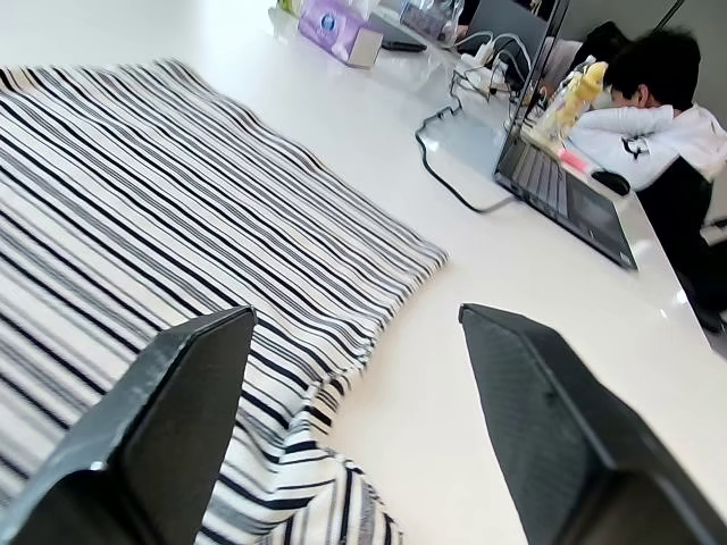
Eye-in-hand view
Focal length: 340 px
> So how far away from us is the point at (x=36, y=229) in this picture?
168 millimeters.
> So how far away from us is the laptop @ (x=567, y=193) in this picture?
556 millimeters.
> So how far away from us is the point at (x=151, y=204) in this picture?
211 millimeters.
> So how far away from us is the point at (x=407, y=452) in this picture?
175 millimeters.
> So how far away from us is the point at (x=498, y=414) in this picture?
78 millimeters.
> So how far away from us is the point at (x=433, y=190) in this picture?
391 millimeters.
